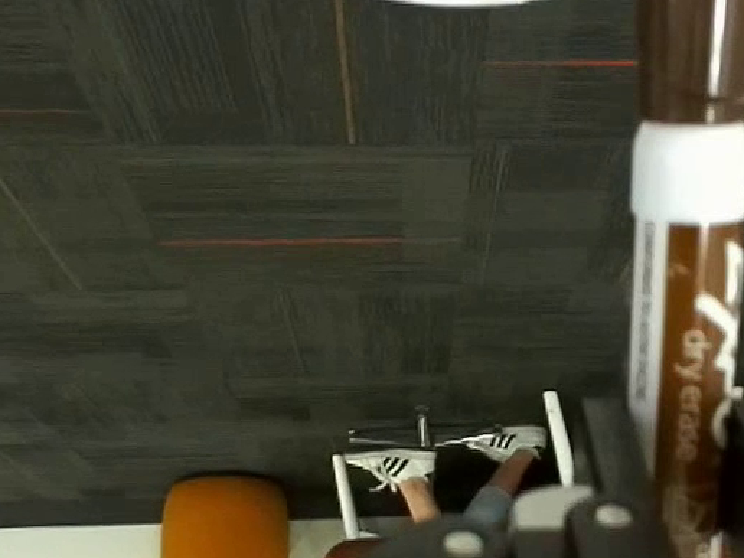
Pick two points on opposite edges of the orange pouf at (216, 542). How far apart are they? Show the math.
Physical span ≈ 50.2 cm
Edge pixels: (160, 542), (289, 542)
Apparent span = 289 − 160 = 129 px
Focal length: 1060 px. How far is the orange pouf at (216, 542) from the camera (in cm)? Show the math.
Depth = focal length × physical span / apparent span = 1060 × 50.2 / 129 = 412.5 cm
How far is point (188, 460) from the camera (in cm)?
398.1
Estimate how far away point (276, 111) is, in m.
1.88
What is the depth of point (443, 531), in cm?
11.9
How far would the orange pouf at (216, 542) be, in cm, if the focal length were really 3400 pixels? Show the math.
Depth = focal length × physical span / apparent span = 3400 × 50.2 / 129 = 1323.1 cm
